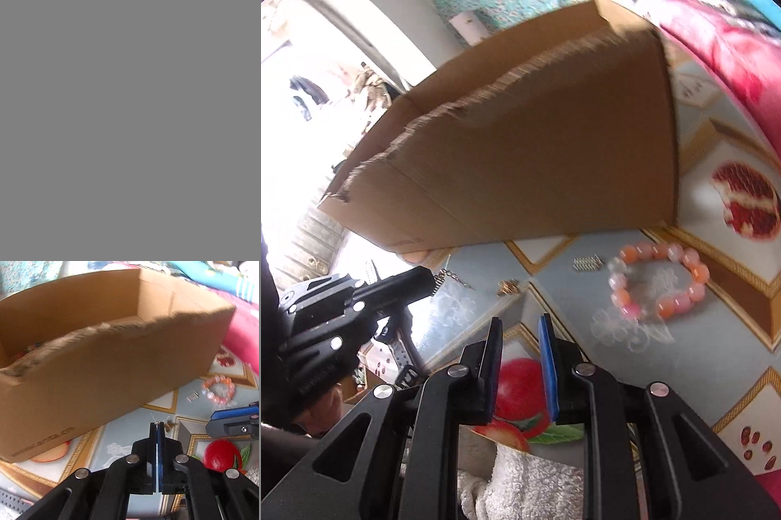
How much more distant than the cardboard box located at 92,368 is the spot at 43,278? A rough figure will do. Say it as you would aloud.
Fifty inches.
What distance separates the spot at 207,462 from the cardboard box located at 92,368? A rough figure will do. Say it as you would aloud.
Six inches.
What distance separates the spot at 243,406 from the camera? A rough figure will do. Say it as you would aloud.
Seven inches.
Report the depth value at the spot at 84,367. A rough figure will do. Say it as you would aloud.
Four inches.
How far away from the viewer does the spot at 94,491 sit? A rough figure will do. Say it as you would aloud.
Three inches.
How far does the camera sit from the spot at 144,509? A rough figure will do. Say it as you would aloud.
Five inches.
I want the one farther from the camera, the spot at 57,382 or the spot at 207,462.
The spot at 207,462.
